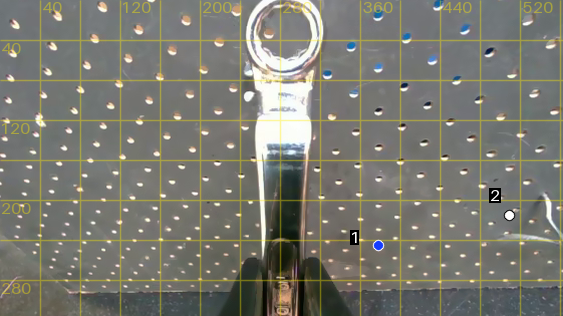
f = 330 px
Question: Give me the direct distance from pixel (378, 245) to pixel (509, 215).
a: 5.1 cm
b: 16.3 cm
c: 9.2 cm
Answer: c: 9.2 cm

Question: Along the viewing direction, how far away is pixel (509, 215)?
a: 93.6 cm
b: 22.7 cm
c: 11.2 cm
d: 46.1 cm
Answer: b: 22.7 cm

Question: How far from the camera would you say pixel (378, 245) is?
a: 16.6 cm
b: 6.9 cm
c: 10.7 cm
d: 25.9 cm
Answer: d: 25.9 cm

